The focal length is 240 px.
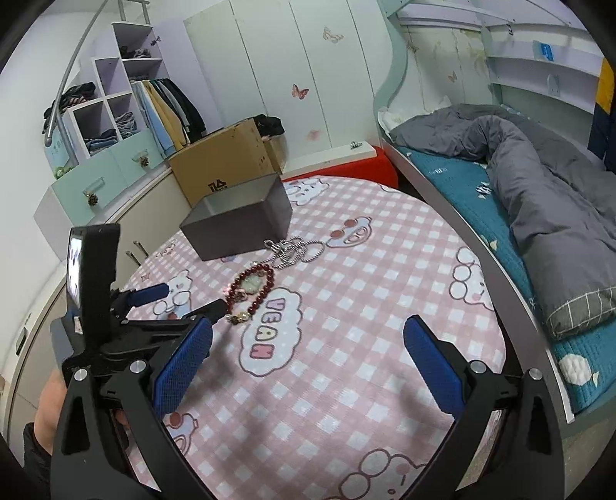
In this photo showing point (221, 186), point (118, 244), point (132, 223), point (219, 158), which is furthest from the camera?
point (221, 186)

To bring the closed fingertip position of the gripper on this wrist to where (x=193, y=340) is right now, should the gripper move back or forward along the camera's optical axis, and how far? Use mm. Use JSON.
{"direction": "back", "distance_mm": 44}

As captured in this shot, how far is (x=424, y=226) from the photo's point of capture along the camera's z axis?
0.842 feet

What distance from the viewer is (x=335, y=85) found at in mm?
1383

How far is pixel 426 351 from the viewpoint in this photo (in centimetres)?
8.3

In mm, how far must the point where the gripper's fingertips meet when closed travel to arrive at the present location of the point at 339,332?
73

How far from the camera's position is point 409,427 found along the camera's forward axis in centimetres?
11.2

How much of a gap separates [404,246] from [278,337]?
0.523 feet

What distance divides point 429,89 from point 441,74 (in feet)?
0.603

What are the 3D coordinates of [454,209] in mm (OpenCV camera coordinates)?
(532, -151, 735)

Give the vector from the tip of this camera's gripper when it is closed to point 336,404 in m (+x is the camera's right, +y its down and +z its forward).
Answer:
(0.020, 0.072, 0.013)

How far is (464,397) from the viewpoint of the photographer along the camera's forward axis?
5.3 cm

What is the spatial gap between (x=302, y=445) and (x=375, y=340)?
9.9 cm

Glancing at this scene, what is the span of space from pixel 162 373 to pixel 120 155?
125.4 centimetres

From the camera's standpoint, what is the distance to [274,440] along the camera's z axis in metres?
0.129

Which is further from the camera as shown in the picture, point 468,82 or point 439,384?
point 468,82

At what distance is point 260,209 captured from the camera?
27.8cm

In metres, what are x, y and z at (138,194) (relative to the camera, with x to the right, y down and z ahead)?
(-0.777, -0.258, 0.877)

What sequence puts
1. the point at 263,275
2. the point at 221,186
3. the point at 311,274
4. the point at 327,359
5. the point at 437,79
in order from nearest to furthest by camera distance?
the point at 327,359, the point at 311,274, the point at 263,275, the point at 221,186, the point at 437,79

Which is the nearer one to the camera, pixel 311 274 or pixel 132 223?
pixel 311 274

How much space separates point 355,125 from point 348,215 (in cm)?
156.1

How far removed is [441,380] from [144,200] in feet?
3.861

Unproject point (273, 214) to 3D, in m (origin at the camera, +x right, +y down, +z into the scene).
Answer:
(-0.041, -0.045, 0.291)

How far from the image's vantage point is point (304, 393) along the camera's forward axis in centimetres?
15.5

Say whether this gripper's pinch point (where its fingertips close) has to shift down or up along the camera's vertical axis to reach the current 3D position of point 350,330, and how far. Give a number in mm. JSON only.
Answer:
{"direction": "down", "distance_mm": 30}

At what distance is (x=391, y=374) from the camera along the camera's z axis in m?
0.147

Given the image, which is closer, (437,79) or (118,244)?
(118,244)
